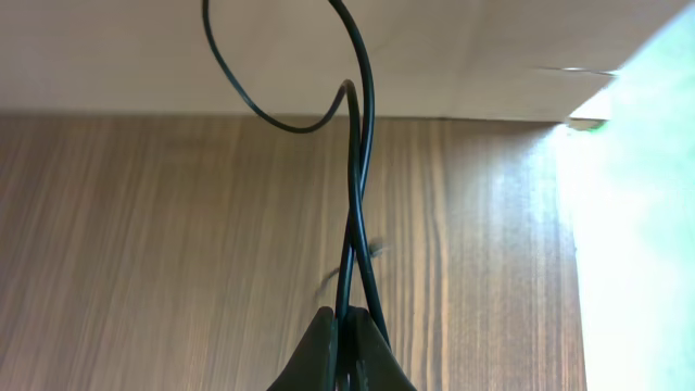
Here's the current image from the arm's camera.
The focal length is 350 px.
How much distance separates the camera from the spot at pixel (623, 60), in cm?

30.7cm

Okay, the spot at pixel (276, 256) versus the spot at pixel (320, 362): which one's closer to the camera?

The spot at pixel (320, 362)

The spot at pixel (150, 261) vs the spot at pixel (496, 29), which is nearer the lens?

The spot at pixel (496, 29)

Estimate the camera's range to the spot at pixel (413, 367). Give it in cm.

37.6cm

